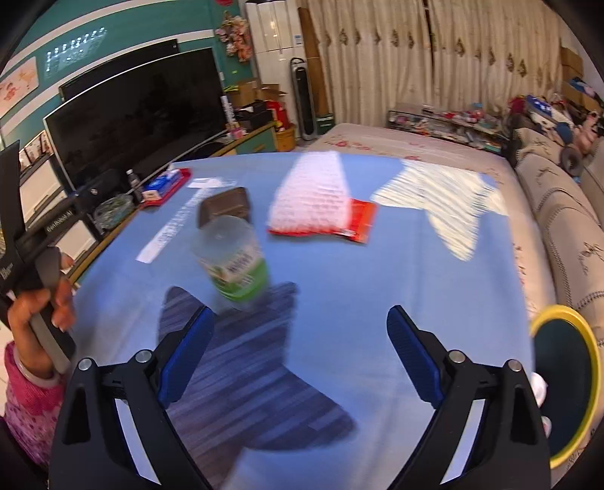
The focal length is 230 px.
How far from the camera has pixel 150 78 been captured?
3.539 ft

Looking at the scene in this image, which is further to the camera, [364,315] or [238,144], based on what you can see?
[238,144]

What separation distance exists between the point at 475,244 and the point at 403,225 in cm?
9.1

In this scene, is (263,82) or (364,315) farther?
(263,82)

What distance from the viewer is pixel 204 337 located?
0.095 m

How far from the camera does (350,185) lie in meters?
0.306

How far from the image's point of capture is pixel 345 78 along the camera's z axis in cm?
209.9

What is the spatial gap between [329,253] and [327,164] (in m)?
0.132

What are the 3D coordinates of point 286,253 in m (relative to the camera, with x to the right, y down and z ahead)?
(-0.014, 0.006, 0.244)

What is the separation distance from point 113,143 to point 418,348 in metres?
1.794

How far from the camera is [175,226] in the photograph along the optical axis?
320mm

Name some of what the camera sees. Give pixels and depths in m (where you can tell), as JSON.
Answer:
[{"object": "yellow-rimmed bin", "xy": [566, 377]}, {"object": "brown tray", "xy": [226, 209], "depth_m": 0.291}, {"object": "foam sleeve", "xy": [310, 196], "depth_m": 0.260}, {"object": "green label", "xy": [236, 264], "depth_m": 0.166}, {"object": "red wrapper", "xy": [360, 222], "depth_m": 0.251}]

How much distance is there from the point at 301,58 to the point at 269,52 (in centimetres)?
36.6

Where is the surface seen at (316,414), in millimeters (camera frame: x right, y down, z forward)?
(12, 118, 133)

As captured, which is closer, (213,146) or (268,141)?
(213,146)

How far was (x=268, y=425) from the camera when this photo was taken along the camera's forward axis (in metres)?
0.130

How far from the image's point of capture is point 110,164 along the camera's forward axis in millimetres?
1105

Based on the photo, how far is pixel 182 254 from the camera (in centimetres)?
27.1
